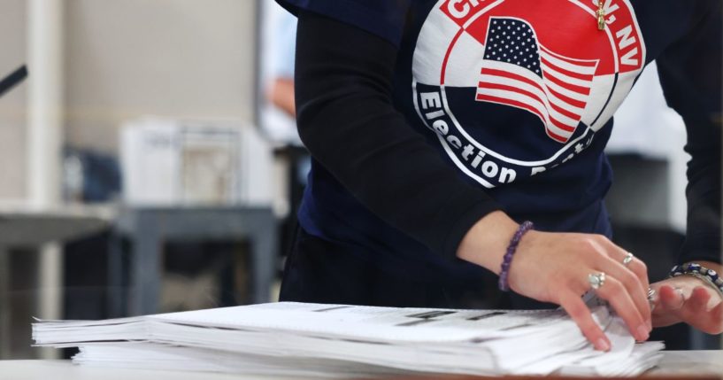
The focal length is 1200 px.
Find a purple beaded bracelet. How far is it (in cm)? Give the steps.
Location: (511, 253)
Edge pixels: (500, 290), (526, 221)
Size in the image = √((526 − 500)² + (290 − 221)²) = 74 px
True size ≈ 6.9 cm
Distance = focal length × true size / size in the image = 1200 × 6.9 / 74 = 111.9 cm
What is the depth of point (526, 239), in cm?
111.2
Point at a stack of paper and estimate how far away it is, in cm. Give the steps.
Location: (351, 343)
Edge pixels: (33, 334), (661, 347)
Size in the image = √((661 − 33)² + (347 − 334)²) = 628 px
True size ≈ 56.2 cm
Distance = focal length × true size / size in the image = 1200 × 56.2 / 628 = 107.4 cm
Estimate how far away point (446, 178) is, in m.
1.139
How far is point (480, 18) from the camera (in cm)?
126.6
